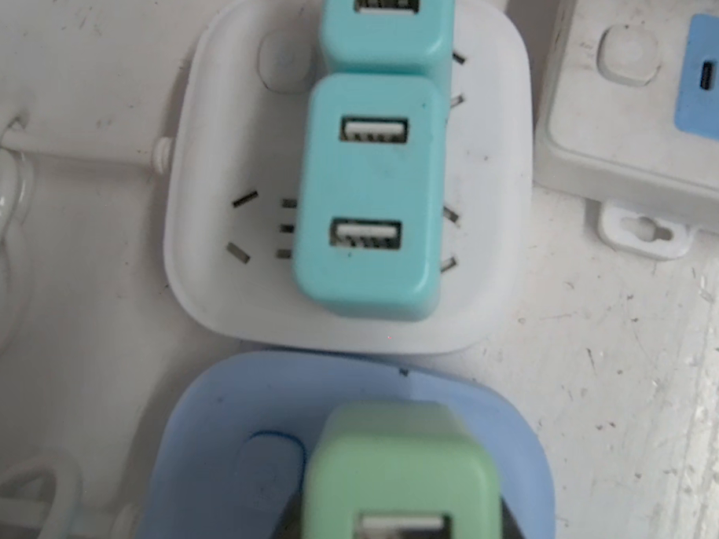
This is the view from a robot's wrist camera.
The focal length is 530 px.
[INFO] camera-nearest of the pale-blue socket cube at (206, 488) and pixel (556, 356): pale-blue socket cube at (206, 488)
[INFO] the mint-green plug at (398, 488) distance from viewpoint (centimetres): 7.4
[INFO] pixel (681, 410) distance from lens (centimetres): 15.1
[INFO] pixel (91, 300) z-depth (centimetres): 17.8
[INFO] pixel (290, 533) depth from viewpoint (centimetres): 8.6
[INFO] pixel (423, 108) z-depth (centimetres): 9.4
